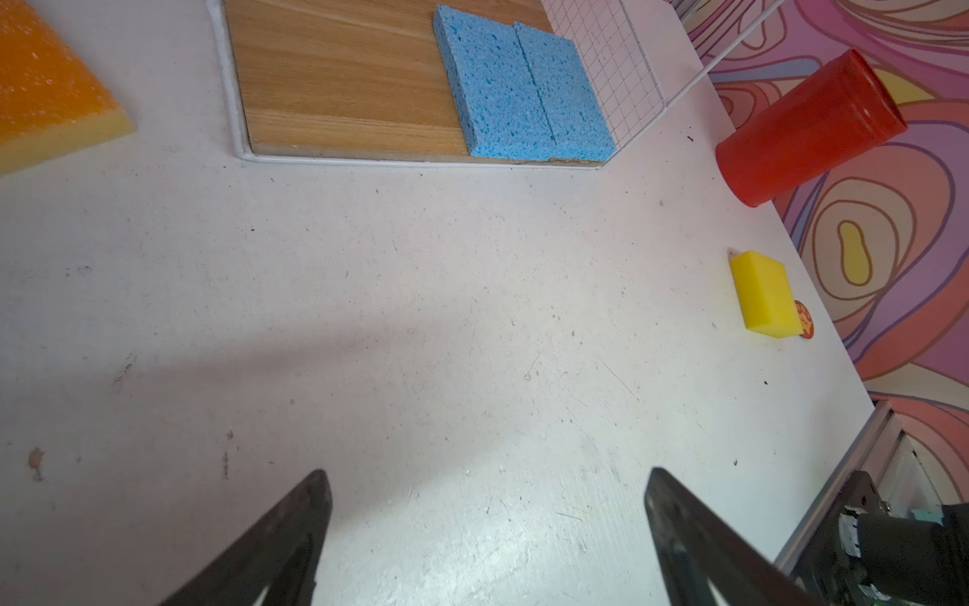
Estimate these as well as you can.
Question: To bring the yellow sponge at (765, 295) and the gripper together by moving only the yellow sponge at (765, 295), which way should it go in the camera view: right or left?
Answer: left

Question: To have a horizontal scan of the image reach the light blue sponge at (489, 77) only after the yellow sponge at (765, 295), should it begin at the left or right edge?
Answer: right

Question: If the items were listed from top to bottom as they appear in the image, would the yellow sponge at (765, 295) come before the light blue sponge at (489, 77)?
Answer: no

